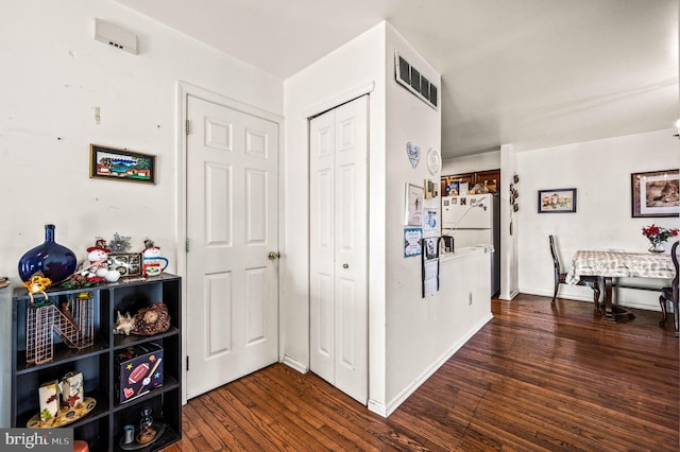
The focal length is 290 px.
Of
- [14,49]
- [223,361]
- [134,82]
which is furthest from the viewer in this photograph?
[223,361]

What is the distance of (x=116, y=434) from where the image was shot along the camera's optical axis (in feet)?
5.28

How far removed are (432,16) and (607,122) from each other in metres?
3.38

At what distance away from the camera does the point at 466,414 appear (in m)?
1.87

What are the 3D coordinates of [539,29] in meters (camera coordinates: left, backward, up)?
(-1.32, -1.96, 1.31)

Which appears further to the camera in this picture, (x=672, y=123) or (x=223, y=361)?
(x=672, y=123)

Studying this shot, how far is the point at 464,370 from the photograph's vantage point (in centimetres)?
245

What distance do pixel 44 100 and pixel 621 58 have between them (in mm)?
3826

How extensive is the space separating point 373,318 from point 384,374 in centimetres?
34

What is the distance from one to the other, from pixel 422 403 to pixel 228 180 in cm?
208

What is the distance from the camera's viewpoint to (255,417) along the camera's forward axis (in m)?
1.83

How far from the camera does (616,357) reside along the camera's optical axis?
2.68m

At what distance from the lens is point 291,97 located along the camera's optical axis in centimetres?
251

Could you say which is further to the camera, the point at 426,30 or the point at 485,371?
the point at 485,371

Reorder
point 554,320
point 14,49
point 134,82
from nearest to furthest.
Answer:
1. point 14,49
2. point 134,82
3. point 554,320

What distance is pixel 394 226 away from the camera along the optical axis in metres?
1.97

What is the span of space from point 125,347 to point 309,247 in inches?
51.6

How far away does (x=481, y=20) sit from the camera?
6.15 feet

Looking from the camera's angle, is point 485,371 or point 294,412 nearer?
point 294,412

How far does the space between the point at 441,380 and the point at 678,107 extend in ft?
13.0

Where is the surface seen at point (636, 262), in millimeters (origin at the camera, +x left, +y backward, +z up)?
(-3607, -3574, -445)

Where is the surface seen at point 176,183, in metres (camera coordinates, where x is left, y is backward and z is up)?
(1.06, -1.92, 0.28)

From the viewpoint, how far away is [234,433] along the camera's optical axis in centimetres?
169
